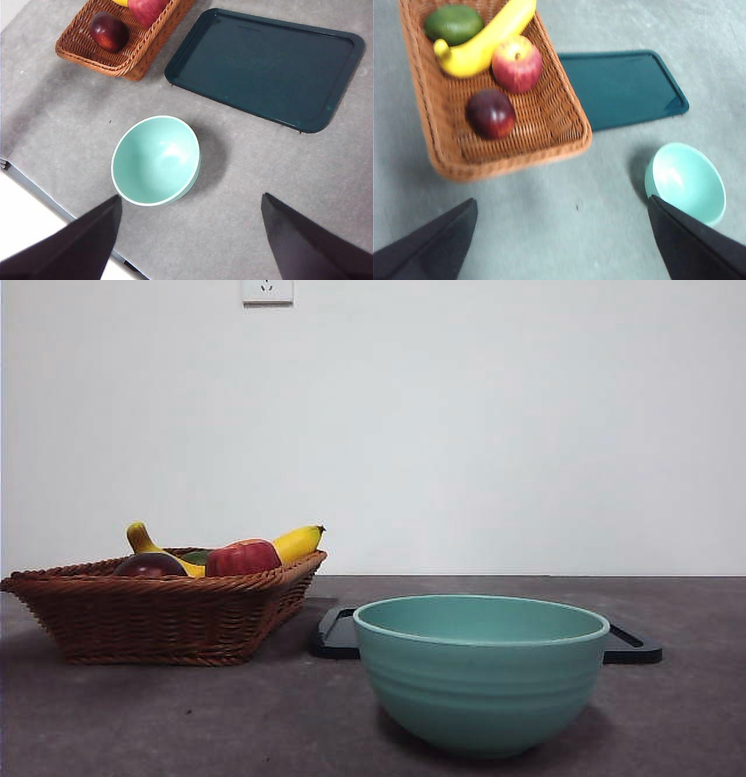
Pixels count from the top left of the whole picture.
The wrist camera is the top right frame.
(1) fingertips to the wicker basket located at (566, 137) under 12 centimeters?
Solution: nope
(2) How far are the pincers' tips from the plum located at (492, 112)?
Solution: roughly 22 centimeters
